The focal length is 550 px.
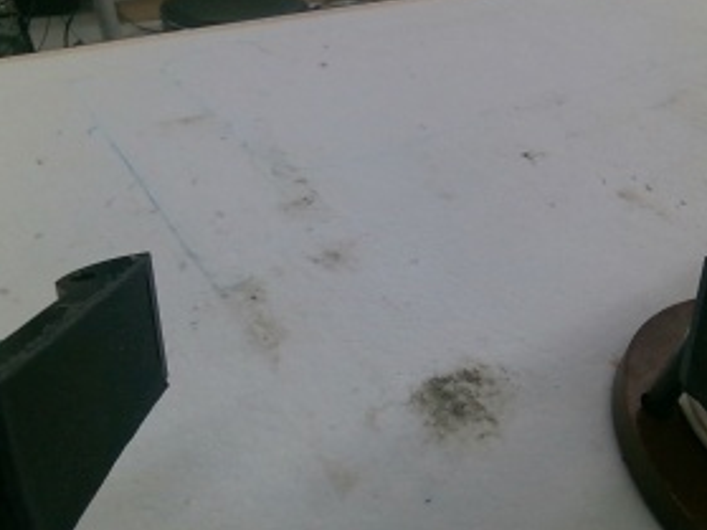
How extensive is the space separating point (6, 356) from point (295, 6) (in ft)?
3.942

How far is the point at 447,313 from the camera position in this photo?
18.0 cm

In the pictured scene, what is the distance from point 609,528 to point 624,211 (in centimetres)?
14.9

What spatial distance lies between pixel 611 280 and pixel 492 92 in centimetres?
17.5

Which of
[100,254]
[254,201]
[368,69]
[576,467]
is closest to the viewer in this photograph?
[576,467]

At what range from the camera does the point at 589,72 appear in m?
0.370

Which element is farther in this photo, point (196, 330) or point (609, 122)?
point (609, 122)

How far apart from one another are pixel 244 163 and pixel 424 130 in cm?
9.7

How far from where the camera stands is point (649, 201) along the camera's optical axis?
24.2 centimetres

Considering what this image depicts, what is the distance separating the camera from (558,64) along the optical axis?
37.9cm

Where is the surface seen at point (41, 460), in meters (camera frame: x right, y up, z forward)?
(-0.035, -0.022, 0.062)

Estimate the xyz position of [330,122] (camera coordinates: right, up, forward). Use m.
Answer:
(-0.012, 0.074, 0.289)

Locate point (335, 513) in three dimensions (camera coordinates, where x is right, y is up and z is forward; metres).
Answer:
(-0.004, -0.058, 0.128)

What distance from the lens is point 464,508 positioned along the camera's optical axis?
0.427ft

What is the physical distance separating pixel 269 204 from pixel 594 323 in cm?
13.1

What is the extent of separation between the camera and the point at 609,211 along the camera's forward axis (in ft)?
0.768

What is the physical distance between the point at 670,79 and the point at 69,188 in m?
0.373

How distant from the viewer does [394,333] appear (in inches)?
6.78

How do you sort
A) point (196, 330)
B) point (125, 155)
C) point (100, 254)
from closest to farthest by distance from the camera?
point (196, 330), point (100, 254), point (125, 155)

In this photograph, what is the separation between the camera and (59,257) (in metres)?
0.194

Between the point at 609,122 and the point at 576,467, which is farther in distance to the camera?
the point at 609,122

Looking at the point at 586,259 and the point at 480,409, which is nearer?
the point at 480,409

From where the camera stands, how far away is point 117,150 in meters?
0.255
